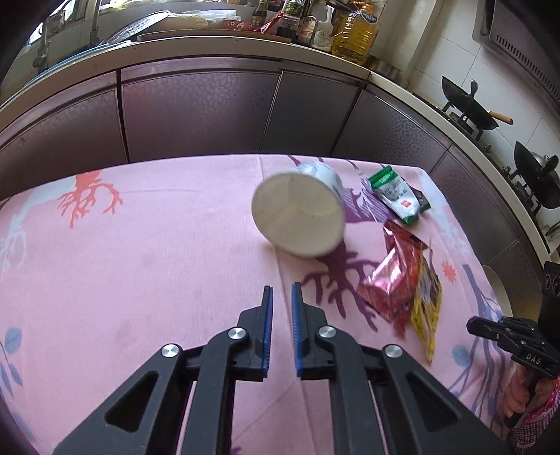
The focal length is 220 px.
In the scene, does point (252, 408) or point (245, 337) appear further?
point (252, 408)

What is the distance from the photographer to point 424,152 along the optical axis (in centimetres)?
55.8

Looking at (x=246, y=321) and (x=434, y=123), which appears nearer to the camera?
(x=246, y=321)

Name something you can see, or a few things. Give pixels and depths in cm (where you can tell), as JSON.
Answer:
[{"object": "green-and-white packet", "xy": [397, 198], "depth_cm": 26.0}, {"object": "red foil packet", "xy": [392, 277], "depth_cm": 15.6}, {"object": "white paper cup", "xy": [301, 214]}, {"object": "pink tablecloth", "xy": [147, 252], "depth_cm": 14.6}]

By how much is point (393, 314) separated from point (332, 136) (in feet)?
2.616

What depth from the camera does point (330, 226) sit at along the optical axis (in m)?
0.146

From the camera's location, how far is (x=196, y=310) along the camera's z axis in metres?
0.132

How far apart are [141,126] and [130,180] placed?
10.44 inches

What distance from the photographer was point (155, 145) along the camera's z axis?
39.4cm

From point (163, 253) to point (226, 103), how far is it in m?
0.438

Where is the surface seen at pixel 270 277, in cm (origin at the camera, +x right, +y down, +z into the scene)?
(-0.8, 2.9, 16.0)

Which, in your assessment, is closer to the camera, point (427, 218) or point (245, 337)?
point (245, 337)

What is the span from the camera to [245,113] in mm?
483

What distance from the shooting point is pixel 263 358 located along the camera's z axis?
69 mm

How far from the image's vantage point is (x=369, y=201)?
0.247 m

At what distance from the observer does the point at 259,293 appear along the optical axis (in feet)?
0.495

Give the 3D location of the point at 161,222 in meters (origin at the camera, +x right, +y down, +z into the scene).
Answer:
(-0.104, -0.014, 0.164)

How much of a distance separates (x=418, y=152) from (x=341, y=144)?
1.107ft
